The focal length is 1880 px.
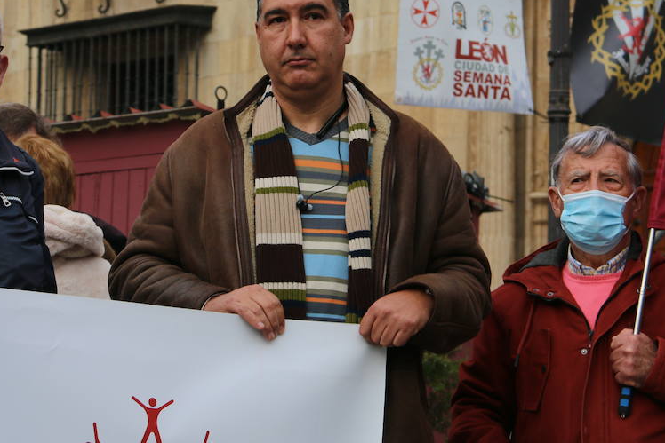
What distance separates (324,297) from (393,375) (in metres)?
0.24

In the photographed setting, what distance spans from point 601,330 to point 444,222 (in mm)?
553

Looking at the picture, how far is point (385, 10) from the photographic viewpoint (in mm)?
15343

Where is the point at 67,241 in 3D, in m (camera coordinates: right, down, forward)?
(-0.81, 0.06, 5.77)

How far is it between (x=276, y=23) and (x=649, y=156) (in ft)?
34.4

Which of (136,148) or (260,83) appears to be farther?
(136,148)

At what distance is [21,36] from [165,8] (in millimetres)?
2280

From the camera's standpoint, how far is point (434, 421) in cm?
1075

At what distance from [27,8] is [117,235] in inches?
471

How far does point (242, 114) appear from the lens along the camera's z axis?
14.9ft

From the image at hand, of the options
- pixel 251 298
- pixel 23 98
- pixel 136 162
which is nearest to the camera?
pixel 251 298

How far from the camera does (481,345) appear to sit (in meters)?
4.98

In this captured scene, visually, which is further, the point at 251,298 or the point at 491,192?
the point at 491,192

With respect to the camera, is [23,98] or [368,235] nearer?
[368,235]

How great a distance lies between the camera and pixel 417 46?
450 inches

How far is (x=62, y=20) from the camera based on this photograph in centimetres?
1800

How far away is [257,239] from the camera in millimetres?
4341

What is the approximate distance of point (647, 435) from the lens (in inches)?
184

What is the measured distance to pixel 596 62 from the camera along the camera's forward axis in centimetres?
1091

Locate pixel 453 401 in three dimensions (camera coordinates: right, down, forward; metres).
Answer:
(0.33, 0.48, 5.05)

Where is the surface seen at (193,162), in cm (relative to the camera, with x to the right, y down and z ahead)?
(-33, -14, 448)

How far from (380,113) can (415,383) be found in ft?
2.15

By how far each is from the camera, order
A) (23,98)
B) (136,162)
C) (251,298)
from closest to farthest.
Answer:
(251,298), (136,162), (23,98)
